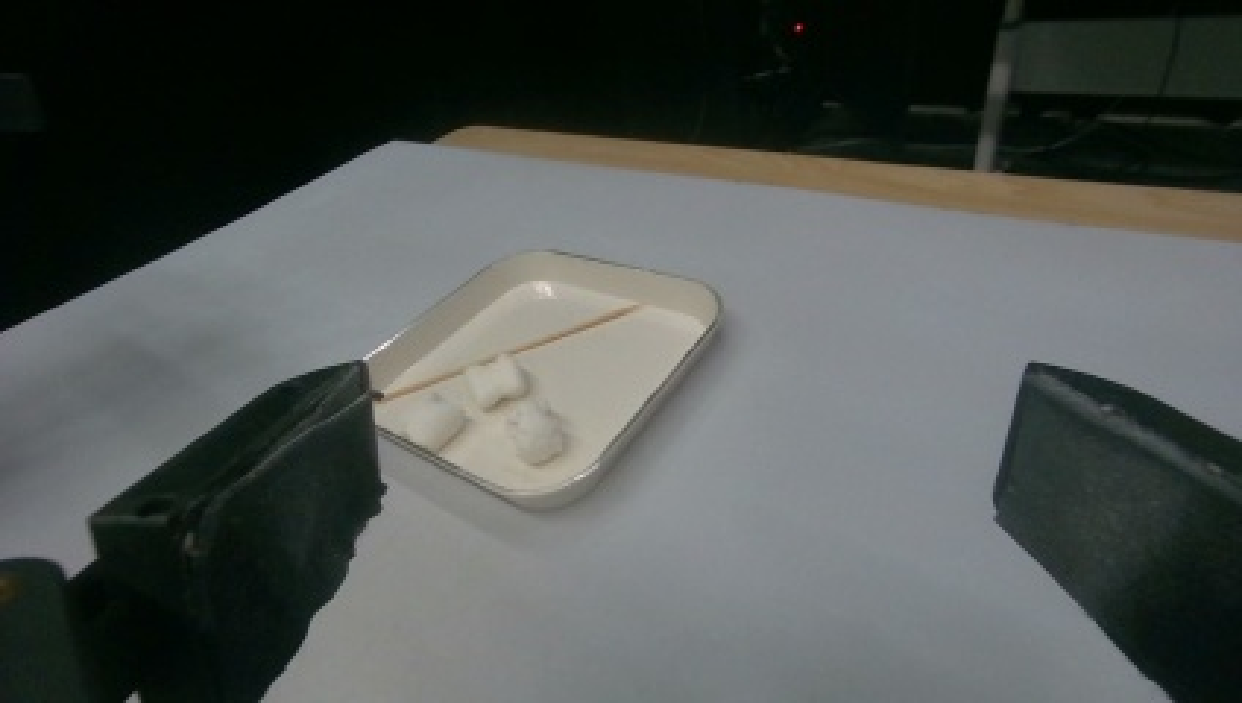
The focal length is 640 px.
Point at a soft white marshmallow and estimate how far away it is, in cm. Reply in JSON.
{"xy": [437, 417], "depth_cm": 28.4}
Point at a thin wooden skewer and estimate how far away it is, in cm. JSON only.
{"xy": [604, 317], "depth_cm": 34.3}
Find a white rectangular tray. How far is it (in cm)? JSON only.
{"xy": [601, 373], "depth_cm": 30.9}
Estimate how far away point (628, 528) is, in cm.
24.0
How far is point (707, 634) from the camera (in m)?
0.20
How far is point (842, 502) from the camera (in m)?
0.23
